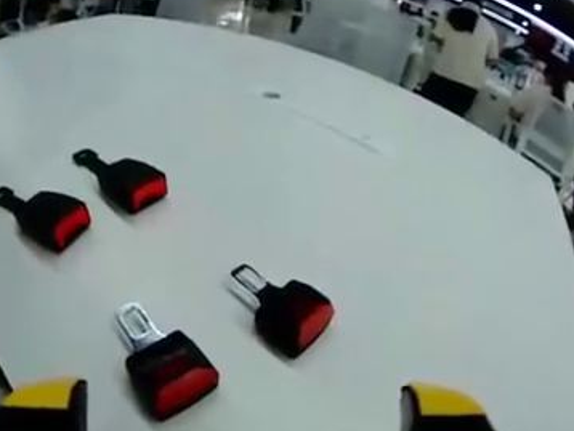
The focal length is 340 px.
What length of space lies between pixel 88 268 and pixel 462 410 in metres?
0.287

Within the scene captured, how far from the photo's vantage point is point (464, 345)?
0.937ft

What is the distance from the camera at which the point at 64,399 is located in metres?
0.067

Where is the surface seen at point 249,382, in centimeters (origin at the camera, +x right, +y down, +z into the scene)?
(-2.3, 11.7, 21.7)

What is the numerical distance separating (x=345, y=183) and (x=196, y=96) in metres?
0.340

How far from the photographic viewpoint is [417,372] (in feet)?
0.829

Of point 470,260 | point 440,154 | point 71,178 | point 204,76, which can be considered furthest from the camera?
point 204,76

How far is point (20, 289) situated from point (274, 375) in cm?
22.5

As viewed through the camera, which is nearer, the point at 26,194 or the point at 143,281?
the point at 143,281

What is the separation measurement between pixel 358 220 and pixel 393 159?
0.706ft

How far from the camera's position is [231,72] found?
77.1cm

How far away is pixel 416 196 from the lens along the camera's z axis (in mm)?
477

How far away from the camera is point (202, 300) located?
0.262 metres

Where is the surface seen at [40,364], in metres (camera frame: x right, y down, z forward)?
(-0.172, 0.106, 0.177)

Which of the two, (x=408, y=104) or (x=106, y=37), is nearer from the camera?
(x=408, y=104)

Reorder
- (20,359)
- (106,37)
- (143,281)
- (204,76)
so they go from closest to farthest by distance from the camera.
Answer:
(20,359)
(143,281)
(204,76)
(106,37)

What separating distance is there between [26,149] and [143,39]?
83.7 centimetres

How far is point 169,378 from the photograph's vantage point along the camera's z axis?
181mm

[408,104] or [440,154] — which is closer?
[440,154]

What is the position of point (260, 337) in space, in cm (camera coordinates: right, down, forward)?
(-1.9, 9.3, 24.8)

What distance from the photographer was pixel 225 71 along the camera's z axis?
2.528 feet

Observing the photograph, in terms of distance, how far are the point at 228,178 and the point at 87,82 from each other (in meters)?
0.481

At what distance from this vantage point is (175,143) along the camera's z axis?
44.4 centimetres
